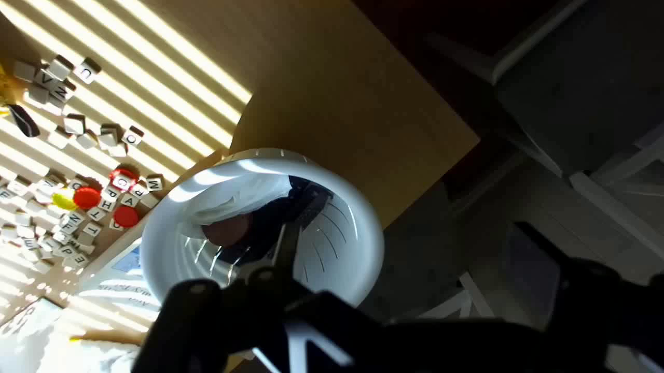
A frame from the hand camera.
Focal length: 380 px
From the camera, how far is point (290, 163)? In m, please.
0.419 m
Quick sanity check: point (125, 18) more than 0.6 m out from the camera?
No
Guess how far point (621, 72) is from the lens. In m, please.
1.056 m
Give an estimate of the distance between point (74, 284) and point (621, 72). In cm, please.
136.8 cm
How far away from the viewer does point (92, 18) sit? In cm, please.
41.7 cm
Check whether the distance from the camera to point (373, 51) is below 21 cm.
No
